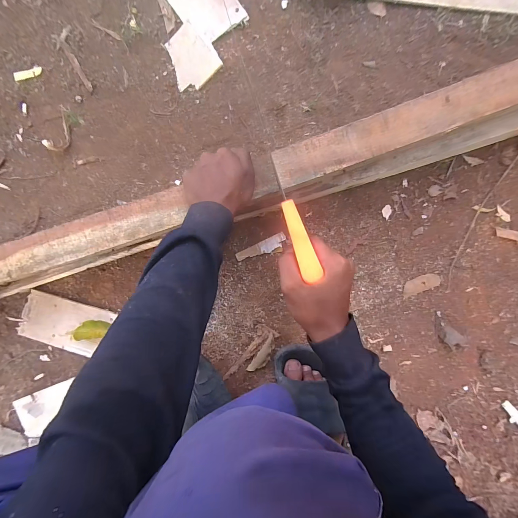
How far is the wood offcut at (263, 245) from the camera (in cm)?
49.8
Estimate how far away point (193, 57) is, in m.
0.484
